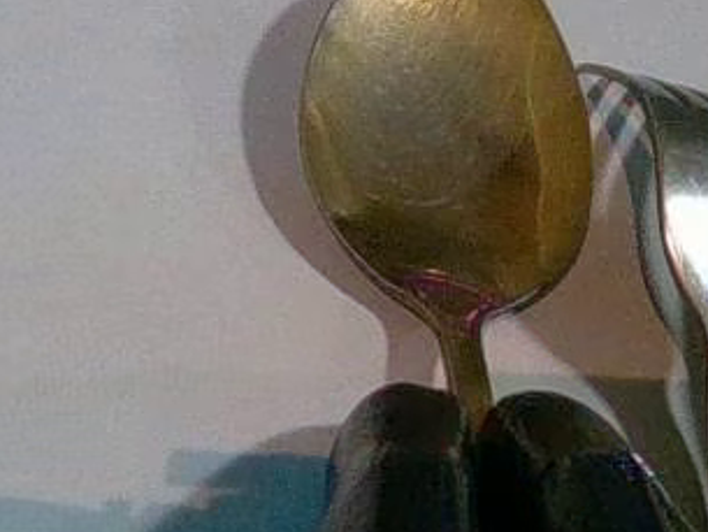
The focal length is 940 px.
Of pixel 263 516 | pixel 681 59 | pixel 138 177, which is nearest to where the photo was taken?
pixel 263 516

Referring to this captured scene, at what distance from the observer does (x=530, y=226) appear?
12.1cm

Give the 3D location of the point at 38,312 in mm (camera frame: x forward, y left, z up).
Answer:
(110, 36, -6)

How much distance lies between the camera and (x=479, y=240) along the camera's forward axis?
12.0 cm

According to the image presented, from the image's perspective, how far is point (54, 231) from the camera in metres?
0.116

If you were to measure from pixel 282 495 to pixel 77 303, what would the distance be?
0.033 meters

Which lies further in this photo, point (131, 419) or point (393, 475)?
point (131, 419)

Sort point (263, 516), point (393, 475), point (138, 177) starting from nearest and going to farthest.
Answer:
point (393, 475) < point (263, 516) < point (138, 177)

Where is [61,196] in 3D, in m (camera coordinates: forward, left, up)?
(0.119, 0.036, 0.008)

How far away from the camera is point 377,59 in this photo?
0.418 ft

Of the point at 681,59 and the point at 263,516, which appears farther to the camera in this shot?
the point at 681,59

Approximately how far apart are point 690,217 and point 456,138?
0.032m

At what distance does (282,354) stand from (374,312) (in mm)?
14

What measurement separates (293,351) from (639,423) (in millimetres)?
47

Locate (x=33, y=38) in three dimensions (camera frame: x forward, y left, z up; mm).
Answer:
(130, 42, 30)

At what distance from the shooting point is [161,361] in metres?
0.111

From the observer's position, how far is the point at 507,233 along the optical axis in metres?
0.121

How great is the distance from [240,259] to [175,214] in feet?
0.033

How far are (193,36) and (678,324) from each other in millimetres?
80

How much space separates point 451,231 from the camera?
0.120 metres

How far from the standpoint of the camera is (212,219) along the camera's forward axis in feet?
0.400

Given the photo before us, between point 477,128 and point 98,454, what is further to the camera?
point 477,128

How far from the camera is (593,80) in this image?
0.139m
